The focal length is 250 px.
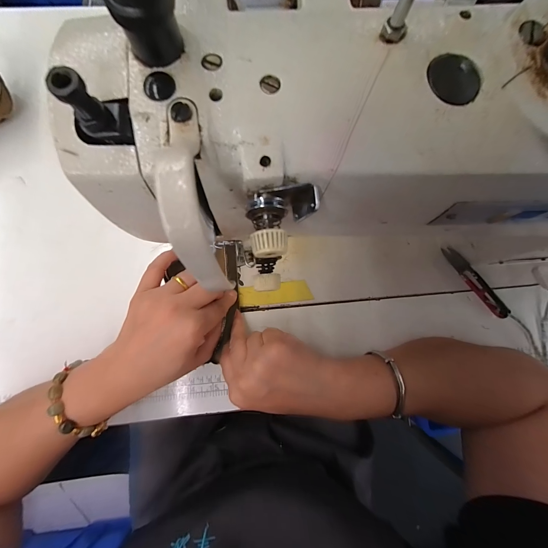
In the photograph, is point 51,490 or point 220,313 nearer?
point 220,313

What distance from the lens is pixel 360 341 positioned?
30.1 cm

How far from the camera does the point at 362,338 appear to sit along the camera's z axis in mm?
302

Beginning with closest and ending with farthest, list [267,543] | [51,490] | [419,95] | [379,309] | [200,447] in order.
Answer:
[419,95] → [267,543] → [379,309] → [200,447] → [51,490]

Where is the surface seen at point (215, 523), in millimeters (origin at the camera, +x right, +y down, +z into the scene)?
(-55, 232, 236)

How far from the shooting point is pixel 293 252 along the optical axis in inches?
12.43

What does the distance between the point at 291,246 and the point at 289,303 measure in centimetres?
7.1

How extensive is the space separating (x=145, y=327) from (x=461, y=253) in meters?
0.354

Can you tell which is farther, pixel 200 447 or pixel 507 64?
pixel 200 447

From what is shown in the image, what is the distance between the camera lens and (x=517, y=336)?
0.310 metres

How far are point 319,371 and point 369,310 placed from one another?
0.390 feet

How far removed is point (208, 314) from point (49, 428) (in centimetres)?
16.1

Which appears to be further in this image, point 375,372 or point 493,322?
point 493,322

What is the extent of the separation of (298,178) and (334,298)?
0.231 meters

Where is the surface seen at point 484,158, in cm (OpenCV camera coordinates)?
(8.4, -4.6, 10.1)

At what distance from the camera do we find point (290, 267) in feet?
1.028

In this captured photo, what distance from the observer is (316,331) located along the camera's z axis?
302 mm

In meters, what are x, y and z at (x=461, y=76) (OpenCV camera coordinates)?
(0.073, -0.077, 0.098)

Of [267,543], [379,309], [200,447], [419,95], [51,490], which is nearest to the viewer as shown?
[419,95]

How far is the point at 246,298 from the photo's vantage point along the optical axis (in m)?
0.306

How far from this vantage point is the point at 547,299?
30.1 centimetres

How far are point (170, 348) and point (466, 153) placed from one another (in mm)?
228

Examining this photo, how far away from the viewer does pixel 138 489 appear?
440 millimetres
